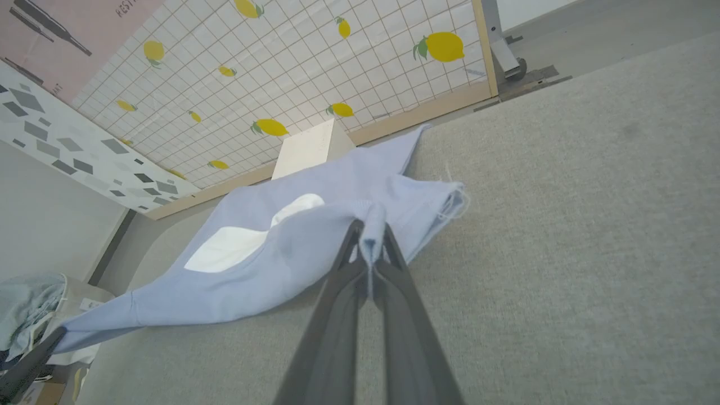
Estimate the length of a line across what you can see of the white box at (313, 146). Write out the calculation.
Real size ≈ 23.0 cm
Endpoints: (276, 163), (346, 133)
Apparent size = √((346 - 276)² + (163 - 133)²) = 76 px
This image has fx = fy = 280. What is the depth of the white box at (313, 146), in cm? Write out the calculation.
Distance from the camera = focal length × real size / apparent size = 280 × 23.0 / 76 = 84.7 cm
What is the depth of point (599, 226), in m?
0.18
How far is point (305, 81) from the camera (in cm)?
72.5
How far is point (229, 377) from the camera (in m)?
0.25
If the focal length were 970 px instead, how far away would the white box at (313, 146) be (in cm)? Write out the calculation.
Distance from the camera = focal length × real size / apparent size = 970 × 23.0 / 76 = 293.6 cm
